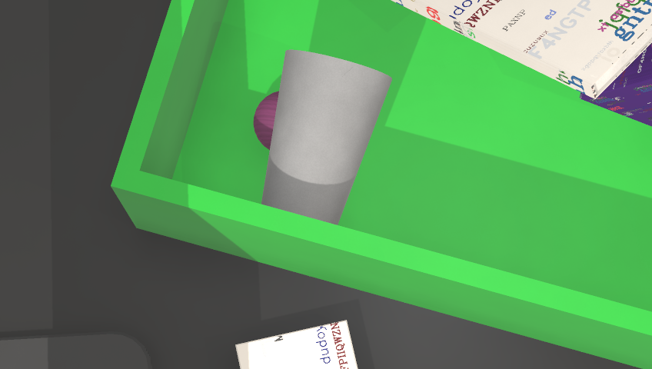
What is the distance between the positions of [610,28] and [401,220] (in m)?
0.210

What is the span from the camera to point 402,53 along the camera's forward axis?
0.974m

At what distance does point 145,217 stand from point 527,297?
25.1cm

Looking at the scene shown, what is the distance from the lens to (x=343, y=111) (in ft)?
2.833

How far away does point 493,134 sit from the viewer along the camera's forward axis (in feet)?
3.150

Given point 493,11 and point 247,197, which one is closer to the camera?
point 493,11

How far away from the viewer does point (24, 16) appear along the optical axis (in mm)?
982

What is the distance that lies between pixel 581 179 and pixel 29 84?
0.386 m

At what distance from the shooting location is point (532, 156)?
957mm

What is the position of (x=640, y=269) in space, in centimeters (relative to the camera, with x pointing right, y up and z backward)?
(21.1, -5.7, -93.8)

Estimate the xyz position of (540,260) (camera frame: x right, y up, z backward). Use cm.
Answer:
(14.4, -5.1, -93.9)

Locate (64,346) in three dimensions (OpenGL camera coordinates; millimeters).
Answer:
(-172, -106, -917)

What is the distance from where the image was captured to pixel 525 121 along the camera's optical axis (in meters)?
0.963

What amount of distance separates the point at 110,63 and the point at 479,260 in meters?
0.289

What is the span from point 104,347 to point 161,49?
0.205 metres

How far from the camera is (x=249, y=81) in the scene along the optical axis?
96.9 cm

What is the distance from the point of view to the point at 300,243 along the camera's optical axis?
0.837 m

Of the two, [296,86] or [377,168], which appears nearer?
[296,86]

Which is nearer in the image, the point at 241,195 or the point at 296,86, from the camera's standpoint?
the point at 296,86

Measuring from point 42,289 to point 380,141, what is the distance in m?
0.249

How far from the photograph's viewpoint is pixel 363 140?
87.8 centimetres
